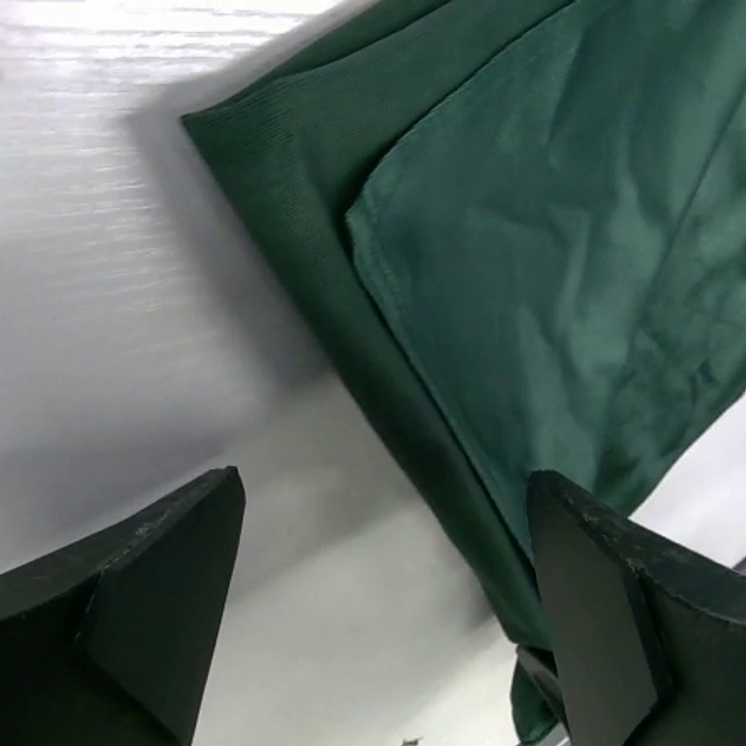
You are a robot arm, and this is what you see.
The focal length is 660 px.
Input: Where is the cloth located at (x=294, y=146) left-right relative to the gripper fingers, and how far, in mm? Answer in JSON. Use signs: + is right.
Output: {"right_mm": -17}
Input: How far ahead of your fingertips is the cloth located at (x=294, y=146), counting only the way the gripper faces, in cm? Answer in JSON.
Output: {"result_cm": 4.1}
